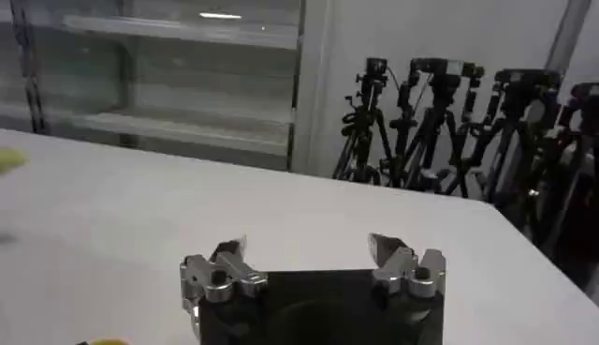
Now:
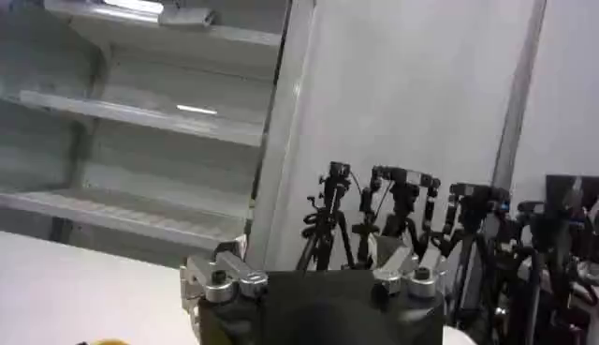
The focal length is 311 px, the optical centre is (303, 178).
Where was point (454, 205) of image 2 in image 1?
[498, 94]
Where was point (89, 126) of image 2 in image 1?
[129, 45]
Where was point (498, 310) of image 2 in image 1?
[532, 192]
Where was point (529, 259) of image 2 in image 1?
[573, 144]
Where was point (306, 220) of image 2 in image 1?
[345, 119]
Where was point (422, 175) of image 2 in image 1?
[464, 65]
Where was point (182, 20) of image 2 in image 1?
out of view
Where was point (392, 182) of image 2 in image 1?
[431, 74]
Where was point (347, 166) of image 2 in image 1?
[384, 61]
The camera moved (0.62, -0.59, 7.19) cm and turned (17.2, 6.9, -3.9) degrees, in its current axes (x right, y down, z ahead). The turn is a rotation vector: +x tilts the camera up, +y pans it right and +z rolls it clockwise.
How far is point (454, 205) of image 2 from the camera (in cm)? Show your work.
In image 1: (498, 94)
Lens distortion: small
With the camera's turn undone = (498, 94) rotated by (-17.2, -6.9, 3.9) degrees = (446, 203)
Parallax in x = 446 − 454 = -8 px, too small to triangulate
Estimated depth ≈ 129.7 cm
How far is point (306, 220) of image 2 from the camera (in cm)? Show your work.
In image 1: (345, 119)
Lens distortion: small
With the camera's turn undone = (345, 119) rotated by (-17.2, -6.9, 3.9) degrees = (307, 215)
Parallax in y = 215 − 220 = -5 px, too small to triangulate
Estimated depth ≈ 125.3 cm
